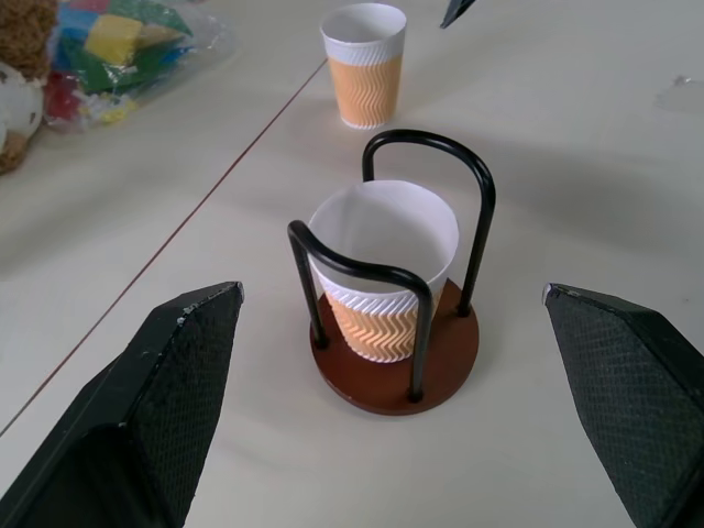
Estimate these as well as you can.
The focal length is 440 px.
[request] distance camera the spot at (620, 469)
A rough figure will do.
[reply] 7 cm.
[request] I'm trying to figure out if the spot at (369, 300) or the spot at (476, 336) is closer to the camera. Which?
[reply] The spot at (369, 300).
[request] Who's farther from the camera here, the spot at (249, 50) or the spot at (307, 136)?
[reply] The spot at (249, 50).
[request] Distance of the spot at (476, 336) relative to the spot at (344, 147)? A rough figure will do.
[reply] 20 cm.
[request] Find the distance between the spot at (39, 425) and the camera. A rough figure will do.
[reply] 24 cm.
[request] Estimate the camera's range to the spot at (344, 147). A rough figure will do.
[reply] 37 cm.
